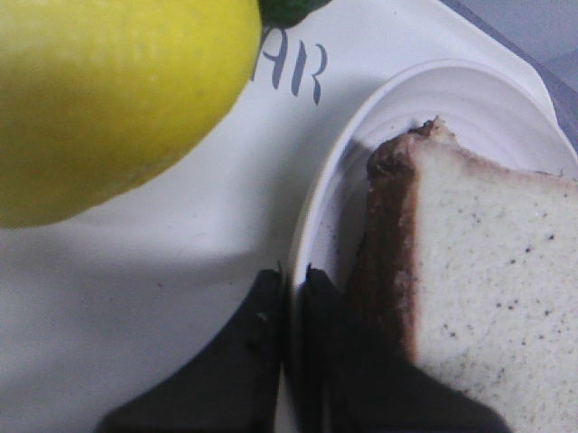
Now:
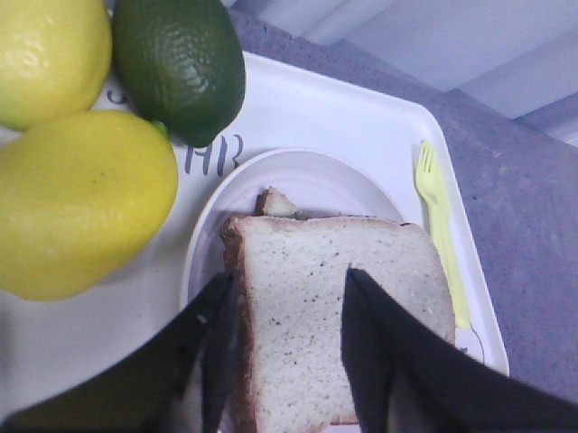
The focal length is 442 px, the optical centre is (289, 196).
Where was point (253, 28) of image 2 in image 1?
out of view
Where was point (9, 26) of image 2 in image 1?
out of view
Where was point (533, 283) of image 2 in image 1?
out of view
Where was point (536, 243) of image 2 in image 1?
out of view
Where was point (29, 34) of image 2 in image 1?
out of view
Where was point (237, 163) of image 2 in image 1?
[318, 84]
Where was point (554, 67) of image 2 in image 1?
out of view
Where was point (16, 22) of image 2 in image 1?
out of view
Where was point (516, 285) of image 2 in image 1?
out of view
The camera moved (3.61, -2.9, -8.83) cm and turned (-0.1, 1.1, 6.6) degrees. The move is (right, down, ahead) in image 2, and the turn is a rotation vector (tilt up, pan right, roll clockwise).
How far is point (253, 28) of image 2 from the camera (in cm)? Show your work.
Match in image 1: out of view, so can't triangulate
Depth ≈ 32.9 cm
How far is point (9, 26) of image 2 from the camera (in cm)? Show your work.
Match in image 1: out of view, so can't triangulate
Depth ≈ 16.8 cm
